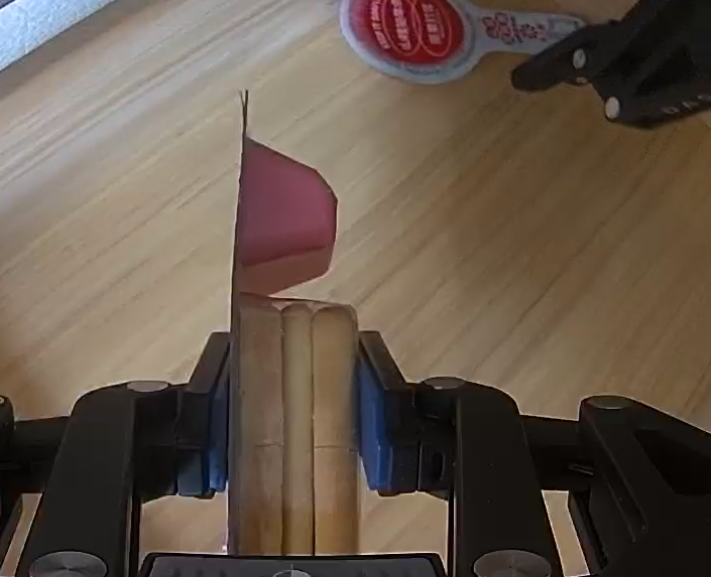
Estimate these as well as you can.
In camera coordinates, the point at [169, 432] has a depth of 10.0 centimetres.
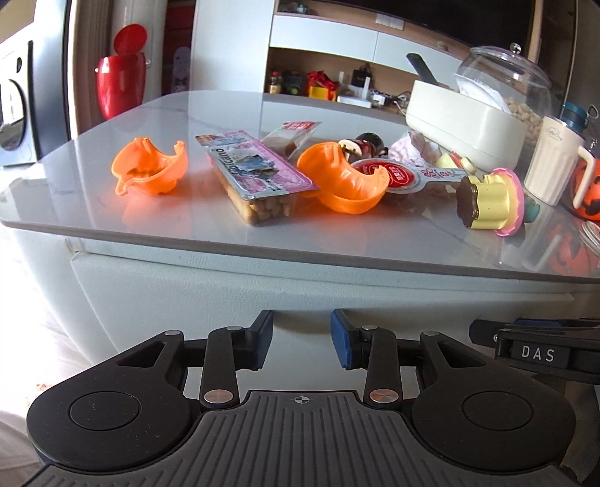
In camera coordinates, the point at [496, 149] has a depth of 31.9 centimetres.
